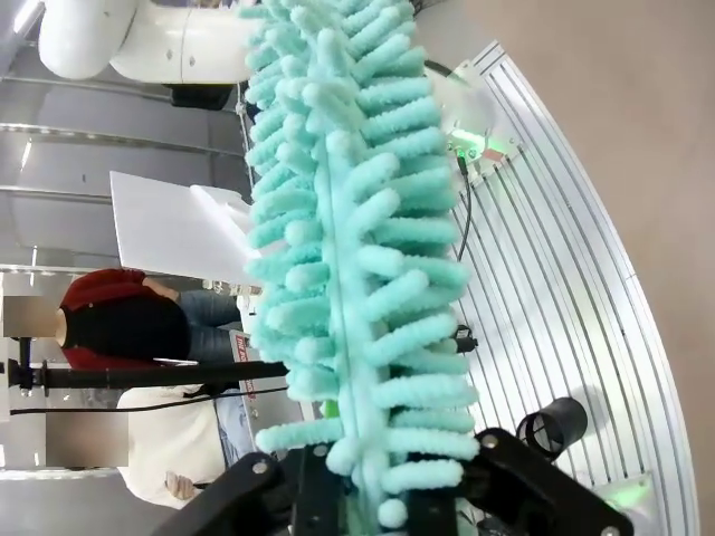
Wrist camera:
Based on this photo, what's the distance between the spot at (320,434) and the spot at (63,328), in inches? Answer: 77.5 inches
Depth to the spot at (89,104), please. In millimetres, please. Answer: 2724 millimetres
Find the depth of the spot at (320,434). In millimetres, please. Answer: 109 millimetres
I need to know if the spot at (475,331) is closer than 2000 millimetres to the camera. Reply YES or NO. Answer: YES
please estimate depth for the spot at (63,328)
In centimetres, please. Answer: 150.9 centimetres
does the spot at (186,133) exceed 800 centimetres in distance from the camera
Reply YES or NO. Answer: NO
